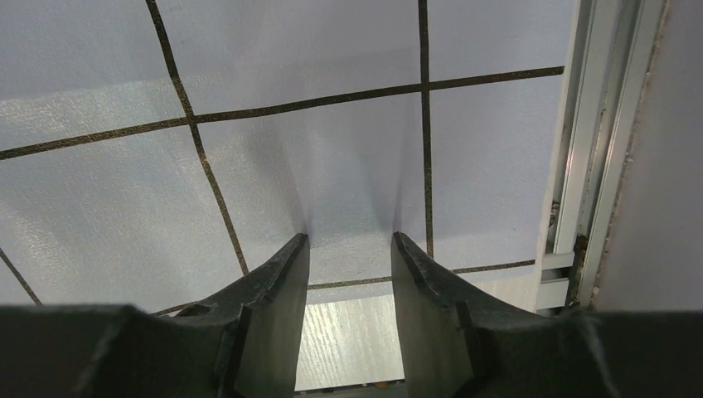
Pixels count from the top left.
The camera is 12 cm above the floor.
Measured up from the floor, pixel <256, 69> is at 0 cm.
